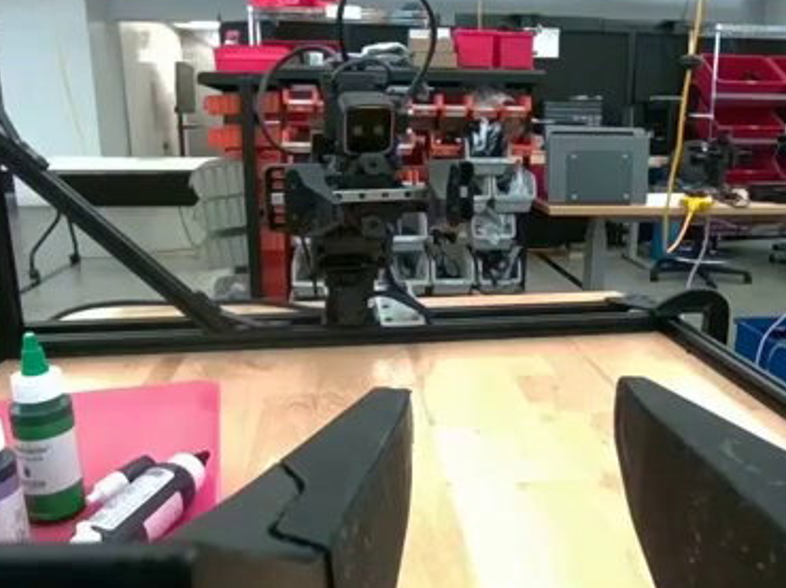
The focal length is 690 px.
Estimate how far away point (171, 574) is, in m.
0.03
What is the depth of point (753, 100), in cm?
301.2
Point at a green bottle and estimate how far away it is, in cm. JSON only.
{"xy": [43, 406], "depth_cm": 40.9}
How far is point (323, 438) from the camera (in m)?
0.08
